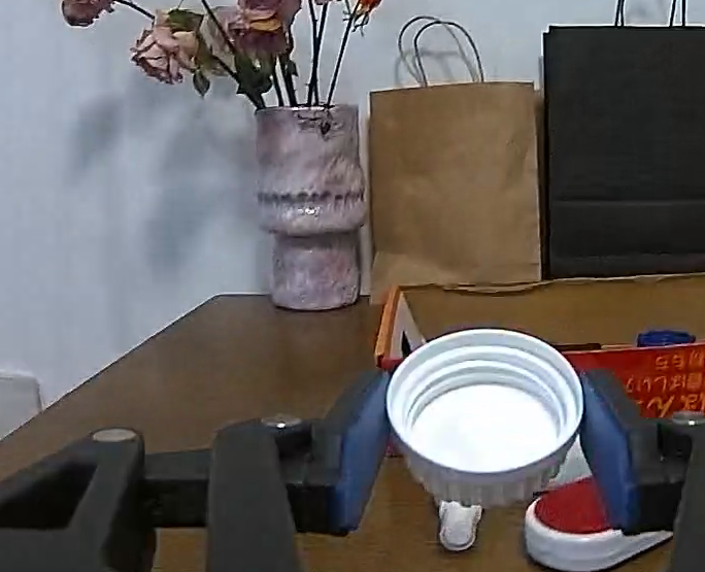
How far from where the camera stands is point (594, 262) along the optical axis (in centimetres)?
84.3

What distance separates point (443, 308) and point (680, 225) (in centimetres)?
30.9

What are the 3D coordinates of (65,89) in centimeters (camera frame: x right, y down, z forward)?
(-43.3, -27.5, 105.9)

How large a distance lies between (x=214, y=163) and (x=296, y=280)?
0.227 metres

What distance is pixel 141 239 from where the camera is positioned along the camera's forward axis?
3.544 feet

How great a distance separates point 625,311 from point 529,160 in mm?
255

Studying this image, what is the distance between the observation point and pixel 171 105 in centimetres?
102.9

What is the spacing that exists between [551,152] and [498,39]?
0.184 metres

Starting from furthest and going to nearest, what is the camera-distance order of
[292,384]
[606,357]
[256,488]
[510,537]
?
1. [292,384]
2. [606,357]
3. [510,537]
4. [256,488]

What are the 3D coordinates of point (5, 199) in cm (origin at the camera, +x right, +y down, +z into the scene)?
(-54.9, -11.9, 111.8)

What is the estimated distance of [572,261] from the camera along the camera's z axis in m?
0.848

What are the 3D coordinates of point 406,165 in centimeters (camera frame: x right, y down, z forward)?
(6.5, -14.6, 92.8)

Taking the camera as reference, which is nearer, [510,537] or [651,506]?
[651,506]

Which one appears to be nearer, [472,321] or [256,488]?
[256,488]

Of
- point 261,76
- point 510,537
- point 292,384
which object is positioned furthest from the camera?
point 261,76

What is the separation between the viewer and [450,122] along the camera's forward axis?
2.955ft

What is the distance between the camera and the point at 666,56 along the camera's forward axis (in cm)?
78.3

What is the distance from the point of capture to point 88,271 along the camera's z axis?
1.110 m

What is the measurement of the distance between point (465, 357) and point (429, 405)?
1.2cm

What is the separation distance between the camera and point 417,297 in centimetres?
72.3

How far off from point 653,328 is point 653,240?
0.167m

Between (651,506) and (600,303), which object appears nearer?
(651,506)

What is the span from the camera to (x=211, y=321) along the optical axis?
893 millimetres
